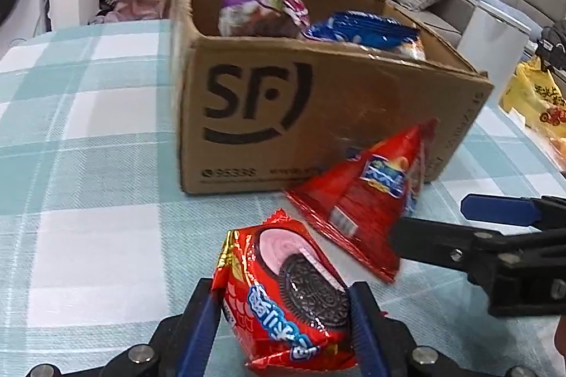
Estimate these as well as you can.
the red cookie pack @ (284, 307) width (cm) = 4.2
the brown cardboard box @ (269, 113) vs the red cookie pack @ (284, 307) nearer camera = red cookie pack
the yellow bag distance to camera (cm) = 78.7
